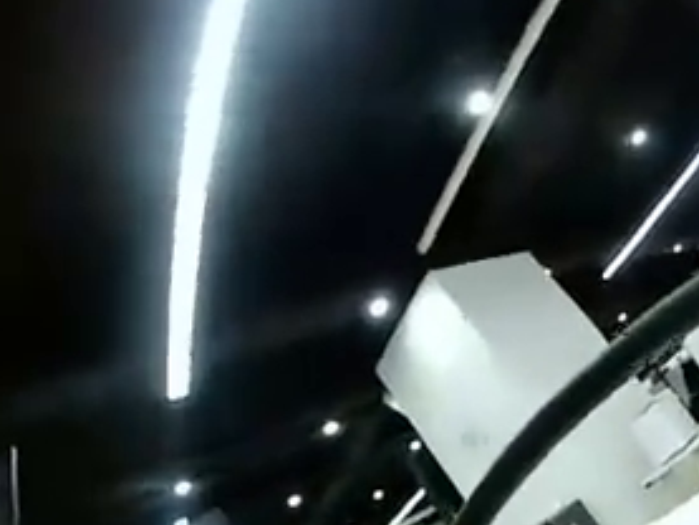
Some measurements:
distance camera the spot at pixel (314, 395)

4043 mm

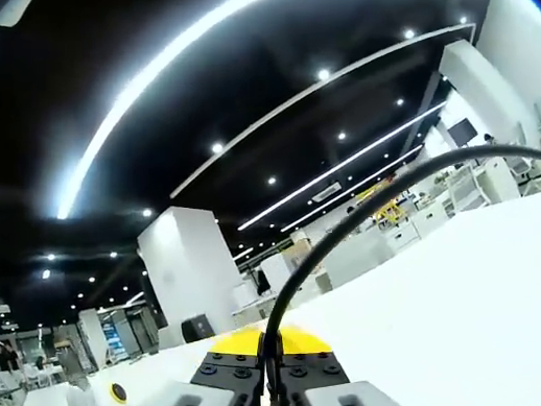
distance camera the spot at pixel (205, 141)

2773 mm

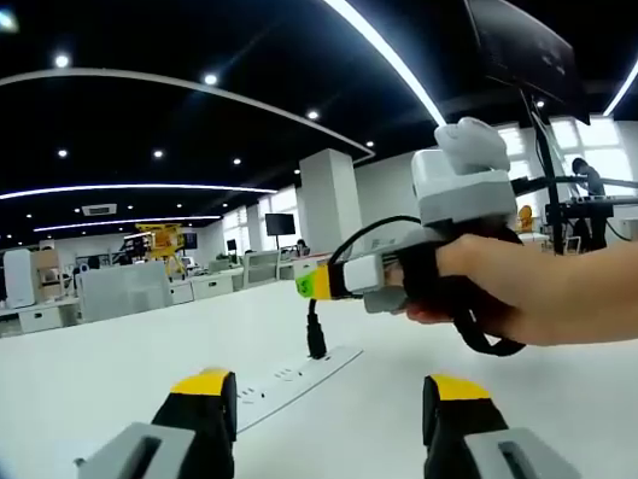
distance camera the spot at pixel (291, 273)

2732 mm

